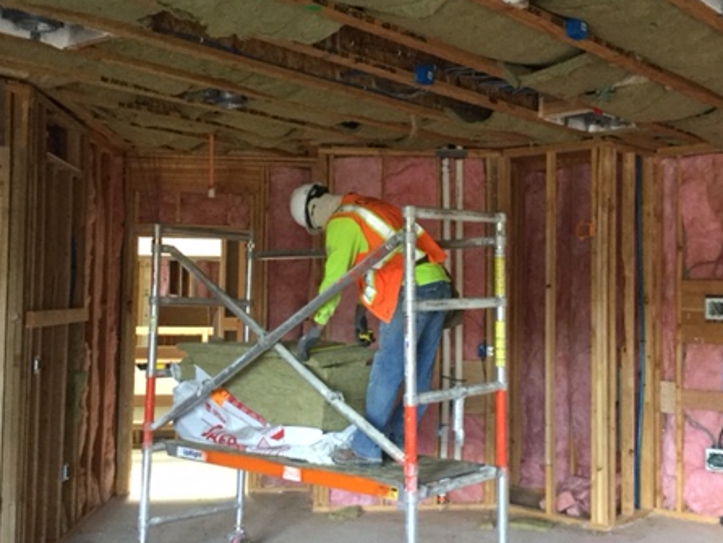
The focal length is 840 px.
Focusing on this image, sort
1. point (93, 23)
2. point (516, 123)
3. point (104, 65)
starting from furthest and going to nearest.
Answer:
point (516, 123), point (104, 65), point (93, 23)

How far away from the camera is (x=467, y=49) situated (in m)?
3.42

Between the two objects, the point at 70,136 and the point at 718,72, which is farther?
the point at 70,136

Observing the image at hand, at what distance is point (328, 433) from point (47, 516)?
2061mm

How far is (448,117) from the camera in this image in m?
4.89

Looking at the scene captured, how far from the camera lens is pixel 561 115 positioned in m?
4.90

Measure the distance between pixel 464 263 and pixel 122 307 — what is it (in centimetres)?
258

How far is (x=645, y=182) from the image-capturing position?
231 inches

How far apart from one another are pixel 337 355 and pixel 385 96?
4.76 ft

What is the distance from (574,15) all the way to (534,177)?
3030 mm

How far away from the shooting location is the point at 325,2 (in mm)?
2997

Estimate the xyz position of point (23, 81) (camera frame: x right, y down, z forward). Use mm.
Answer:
(-1687, -950, 4289)

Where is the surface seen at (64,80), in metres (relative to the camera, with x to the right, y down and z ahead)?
(-1.48, -0.95, 4.25)

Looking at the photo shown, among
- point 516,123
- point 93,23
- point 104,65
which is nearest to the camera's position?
point 93,23

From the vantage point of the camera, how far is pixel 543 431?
5.96 meters

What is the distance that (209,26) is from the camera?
3.20 meters

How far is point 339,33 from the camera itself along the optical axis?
142 inches

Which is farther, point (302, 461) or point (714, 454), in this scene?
point (714, 454)

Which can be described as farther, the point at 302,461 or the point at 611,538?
the point at 611,538

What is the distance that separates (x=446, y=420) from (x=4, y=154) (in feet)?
10.8

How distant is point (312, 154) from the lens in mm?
6291

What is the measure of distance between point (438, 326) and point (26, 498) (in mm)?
2381

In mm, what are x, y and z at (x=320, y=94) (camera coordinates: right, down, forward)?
(-216, -932, 4432)
